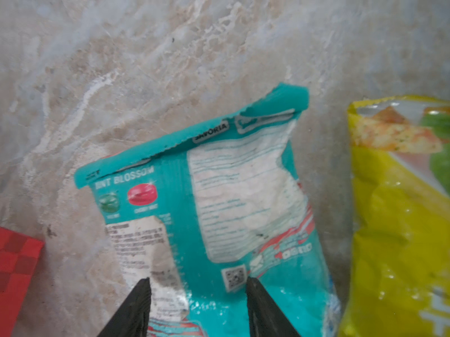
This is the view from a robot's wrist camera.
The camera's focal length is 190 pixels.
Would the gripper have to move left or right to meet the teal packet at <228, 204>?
Right for the teal packet at <228, 204>.
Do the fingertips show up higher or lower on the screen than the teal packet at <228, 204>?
In the shot, the fingertips appear lower than the teal packet at <228, 204>.
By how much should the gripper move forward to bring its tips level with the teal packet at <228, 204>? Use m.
Still 0.012 meters.
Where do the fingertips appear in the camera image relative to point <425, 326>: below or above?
The fingertips appear above point <425, 326> in the camera image.
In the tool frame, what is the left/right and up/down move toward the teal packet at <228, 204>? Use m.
Move 0.013 meters right and 0.038 meters up.
